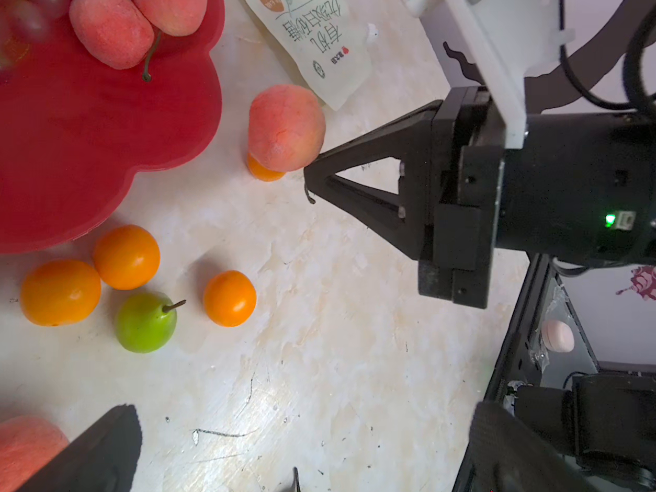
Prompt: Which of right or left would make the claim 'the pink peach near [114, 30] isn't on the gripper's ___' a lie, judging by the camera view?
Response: left

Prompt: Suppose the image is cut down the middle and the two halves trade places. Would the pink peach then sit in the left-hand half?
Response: no

